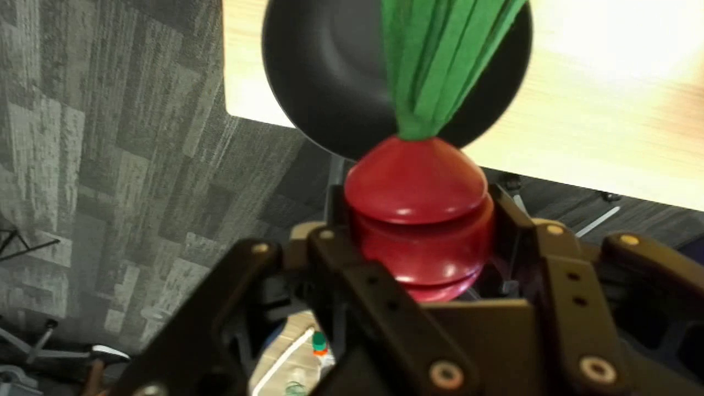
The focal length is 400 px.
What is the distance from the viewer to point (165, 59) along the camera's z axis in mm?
1137

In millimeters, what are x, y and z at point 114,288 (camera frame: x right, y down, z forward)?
(-1153, 430, 1958)

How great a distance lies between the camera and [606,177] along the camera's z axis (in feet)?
1.226

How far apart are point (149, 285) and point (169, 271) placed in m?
0.184

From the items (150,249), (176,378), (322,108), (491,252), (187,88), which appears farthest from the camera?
(150,249)

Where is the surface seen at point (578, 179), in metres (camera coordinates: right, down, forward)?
(0.212, -0.019, 0.379)

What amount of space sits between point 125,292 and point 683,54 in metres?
2.227

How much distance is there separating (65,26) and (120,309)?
1489 mm

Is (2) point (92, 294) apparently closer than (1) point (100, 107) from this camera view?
No

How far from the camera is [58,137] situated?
4.484ft

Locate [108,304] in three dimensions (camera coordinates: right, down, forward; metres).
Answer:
(-1.254, 0.540, 2.071)

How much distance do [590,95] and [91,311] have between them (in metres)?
2.489

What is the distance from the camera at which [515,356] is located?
0.079m

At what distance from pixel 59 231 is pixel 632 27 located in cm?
203.6

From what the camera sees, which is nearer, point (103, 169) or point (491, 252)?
point (491, 252)

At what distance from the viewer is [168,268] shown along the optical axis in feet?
5.896

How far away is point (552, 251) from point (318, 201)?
1340mm

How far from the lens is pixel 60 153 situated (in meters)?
1.415

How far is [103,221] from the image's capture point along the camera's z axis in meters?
1.630

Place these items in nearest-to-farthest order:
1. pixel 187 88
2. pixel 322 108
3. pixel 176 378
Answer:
pixel 176 378 < pixel 322 108 < pixel 187 88

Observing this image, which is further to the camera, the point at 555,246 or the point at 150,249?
the point at 150,249

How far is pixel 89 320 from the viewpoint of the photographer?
2203 millimetres

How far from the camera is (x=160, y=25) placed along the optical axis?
107.3 cm
